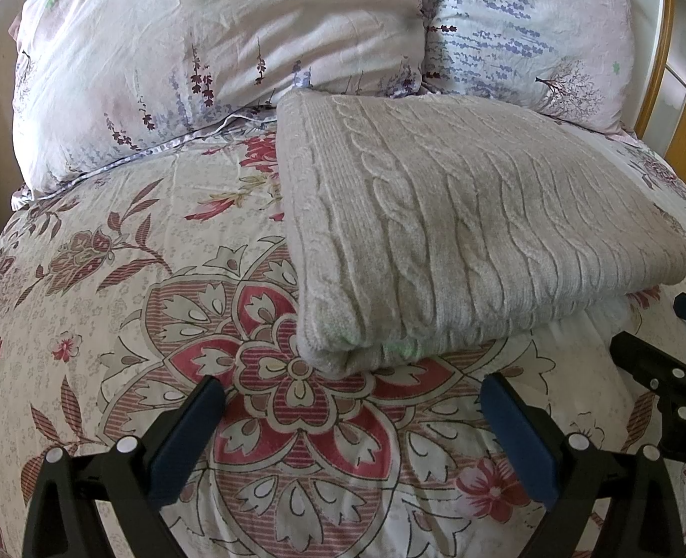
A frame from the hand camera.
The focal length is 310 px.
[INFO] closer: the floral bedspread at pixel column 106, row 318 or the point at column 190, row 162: the floral bedspread at pixel column 106, row 318
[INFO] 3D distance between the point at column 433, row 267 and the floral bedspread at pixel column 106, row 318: 17 cm
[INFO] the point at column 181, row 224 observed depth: 19 cm
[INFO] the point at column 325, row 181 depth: 11 cm
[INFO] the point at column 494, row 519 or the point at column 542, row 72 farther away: the point at column 542, row 72
